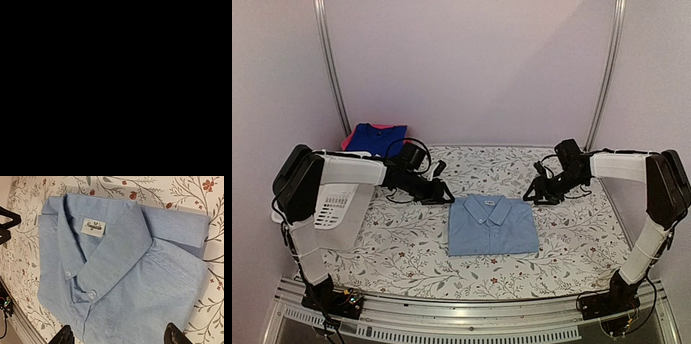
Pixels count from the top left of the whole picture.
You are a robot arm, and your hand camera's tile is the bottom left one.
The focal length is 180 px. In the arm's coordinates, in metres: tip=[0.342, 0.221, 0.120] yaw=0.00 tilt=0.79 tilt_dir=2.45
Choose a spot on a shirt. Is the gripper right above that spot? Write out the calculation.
Shirt: pixel (120, 274)
Spot straight below the gripper: (175, 294)
Offset right in the image ≈ -0.062 m
Offset up in the image ≈ 0.018 m
Image right, in the arm's axes = (cos(yaw), sin(yaw)) = (cos(0.00), sin(0.00)) = (1.000, 0.000)
Image up, in the arm's axes = (-sin(yaw), cos(yaw)) = (0.000, 1.000)
Move = offset right × image right + offset up × image up = -0.062 × (1.000, 0.000) + 0.018 × (0.000, 1.000) = (-0.062, 0.018) m
Goal = tip + move = (0.342, 0.221) + (-0.062, 0.018) = (0.280, 0.239) m
Distance to move = √((-0.062)² + 0.018²) = 0.065 m
Lined up (within 0.02 m)? 0.065 ≥ 0.02, so no
